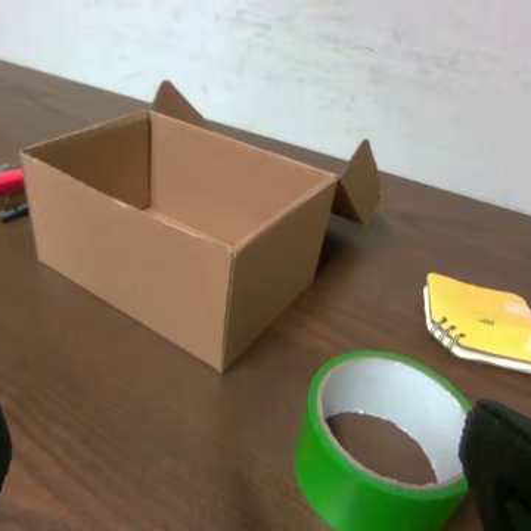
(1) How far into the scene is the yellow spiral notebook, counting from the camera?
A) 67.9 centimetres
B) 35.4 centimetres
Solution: B) 35.4 centimetres
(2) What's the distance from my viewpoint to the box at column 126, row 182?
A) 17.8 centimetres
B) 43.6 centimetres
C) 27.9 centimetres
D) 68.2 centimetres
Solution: B) 43.6 centimetres
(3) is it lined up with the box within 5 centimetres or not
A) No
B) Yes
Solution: A) No
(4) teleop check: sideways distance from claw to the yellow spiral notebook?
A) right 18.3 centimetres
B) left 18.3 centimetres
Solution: A) right 18.3 centimetres
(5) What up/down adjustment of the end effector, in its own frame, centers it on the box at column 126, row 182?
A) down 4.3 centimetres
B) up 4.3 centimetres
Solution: A) down 4.3 centimetres
